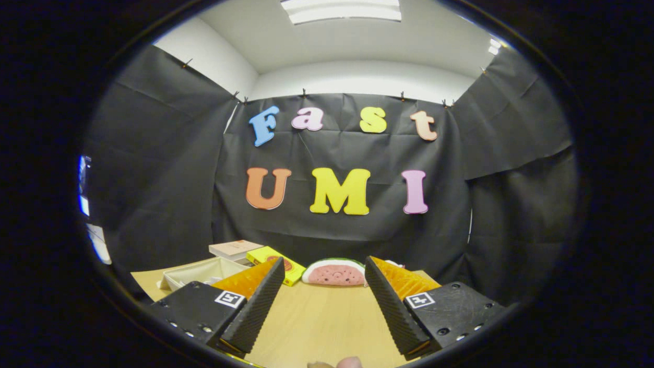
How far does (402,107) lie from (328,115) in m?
0.588

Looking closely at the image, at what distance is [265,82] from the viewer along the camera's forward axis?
5.396ft

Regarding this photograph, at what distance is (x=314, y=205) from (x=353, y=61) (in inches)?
74.56

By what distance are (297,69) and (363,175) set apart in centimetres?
180.8

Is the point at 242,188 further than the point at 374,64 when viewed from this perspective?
No

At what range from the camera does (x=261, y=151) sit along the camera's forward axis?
1140mm

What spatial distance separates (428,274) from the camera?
31.23 inches

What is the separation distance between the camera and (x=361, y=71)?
136.6cm

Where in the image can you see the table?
(327, 323)

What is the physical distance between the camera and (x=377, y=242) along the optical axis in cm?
90.8

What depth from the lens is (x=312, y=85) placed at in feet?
4.742

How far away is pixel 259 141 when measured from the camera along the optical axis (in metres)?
1.150

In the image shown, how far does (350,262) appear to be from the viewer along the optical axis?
0.642 m

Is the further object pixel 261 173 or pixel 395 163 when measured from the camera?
pixel 261 173

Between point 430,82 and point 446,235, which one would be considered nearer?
point 446,235

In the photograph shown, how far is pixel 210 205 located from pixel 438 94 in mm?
2265

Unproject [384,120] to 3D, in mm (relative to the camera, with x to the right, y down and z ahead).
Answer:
(407, -524, 1073)

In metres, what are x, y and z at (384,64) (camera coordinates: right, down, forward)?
(0.642, -1.555, 1.334)
